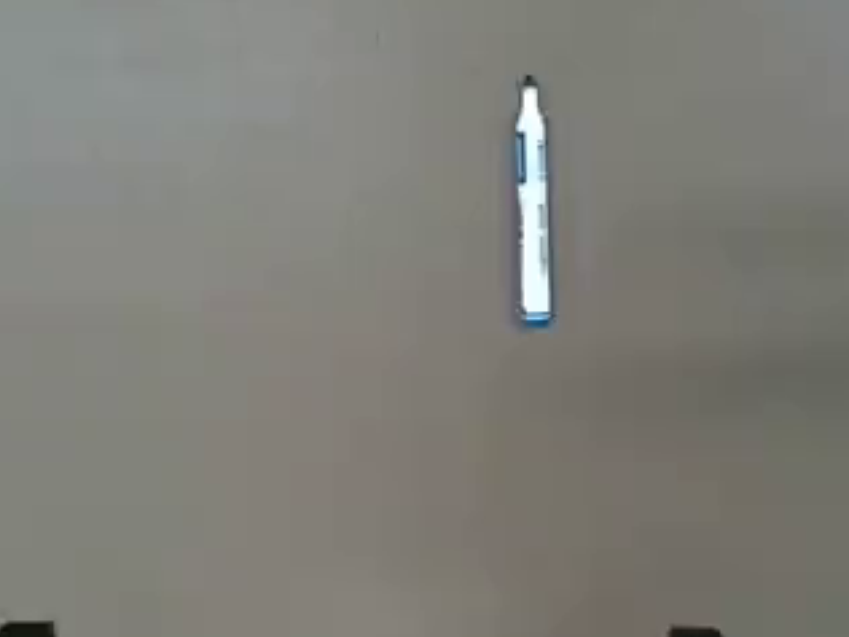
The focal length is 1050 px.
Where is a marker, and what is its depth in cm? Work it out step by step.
Pixel: (530, 122)
Opposite edges: (530, 79), (536, 326)
Size in pixels = sqrt((536 - 530)**2 + (326 - 79)**2) = 247 px
Real size ~ 13.5 cm
Distance = focal length * real size / size in pixels = 1050 * 13.5 / 247 = 57.4 cm
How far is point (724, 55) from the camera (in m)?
0.560
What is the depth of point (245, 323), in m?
0.596
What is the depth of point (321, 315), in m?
0.594
